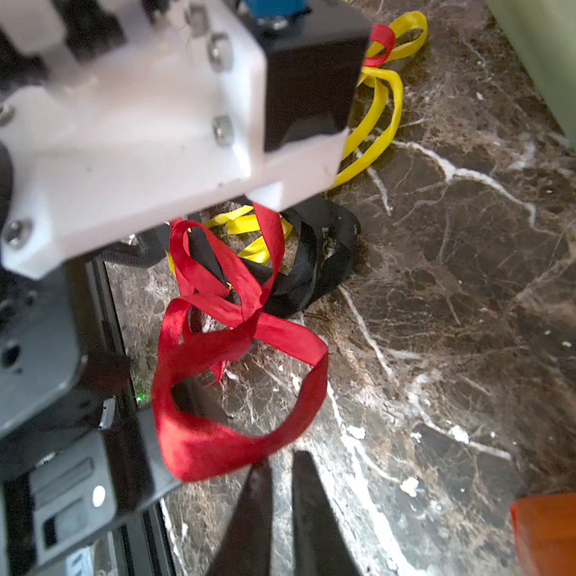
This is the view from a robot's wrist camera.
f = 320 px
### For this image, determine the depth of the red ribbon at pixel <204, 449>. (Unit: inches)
~2.9 inches

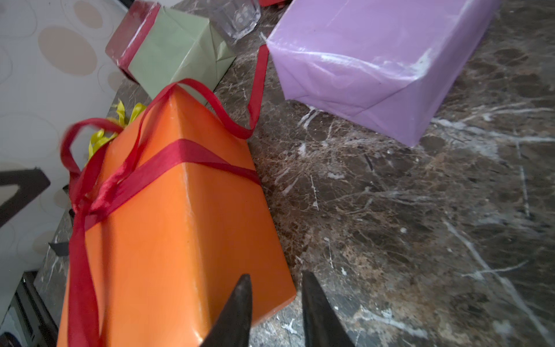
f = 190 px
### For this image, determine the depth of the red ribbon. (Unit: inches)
~5.9 inches

